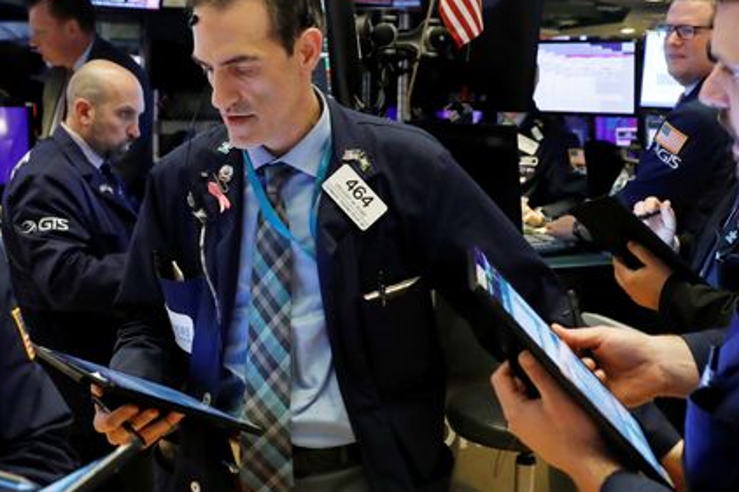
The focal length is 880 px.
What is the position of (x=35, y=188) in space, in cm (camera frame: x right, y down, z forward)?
(-116, -20, 298)

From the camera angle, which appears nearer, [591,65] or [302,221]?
[302,221]

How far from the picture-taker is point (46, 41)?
4022 mm

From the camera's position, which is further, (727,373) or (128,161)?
(128,161)

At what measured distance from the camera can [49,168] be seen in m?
3.00

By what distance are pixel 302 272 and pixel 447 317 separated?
104 centimetres

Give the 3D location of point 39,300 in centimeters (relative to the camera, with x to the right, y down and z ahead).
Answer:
(-114, 19, 297)

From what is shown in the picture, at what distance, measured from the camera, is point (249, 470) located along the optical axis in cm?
188

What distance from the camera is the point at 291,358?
189cm

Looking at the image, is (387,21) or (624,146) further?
(624,146)

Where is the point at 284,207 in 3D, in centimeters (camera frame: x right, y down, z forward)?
(-19, -9, 196)

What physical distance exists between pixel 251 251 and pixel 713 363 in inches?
37.9

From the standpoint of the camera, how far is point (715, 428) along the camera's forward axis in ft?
4.13

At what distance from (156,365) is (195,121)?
7.91 ft

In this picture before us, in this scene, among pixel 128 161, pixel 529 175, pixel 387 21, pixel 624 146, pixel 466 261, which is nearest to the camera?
pixel 466 261

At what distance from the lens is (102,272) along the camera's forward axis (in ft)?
9.25

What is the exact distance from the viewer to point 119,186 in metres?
3.31

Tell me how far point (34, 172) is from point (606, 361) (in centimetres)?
208

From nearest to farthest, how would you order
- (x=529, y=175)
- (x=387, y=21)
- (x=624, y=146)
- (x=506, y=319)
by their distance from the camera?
(x=506, y=319)
(x=387, y=21)
(x=529, y=175)
(x=624, y=146)

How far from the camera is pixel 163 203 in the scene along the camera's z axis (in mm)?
2075

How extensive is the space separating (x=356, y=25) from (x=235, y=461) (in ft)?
5.44

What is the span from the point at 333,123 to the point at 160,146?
2.63 metres

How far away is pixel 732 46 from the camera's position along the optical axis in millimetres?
1313
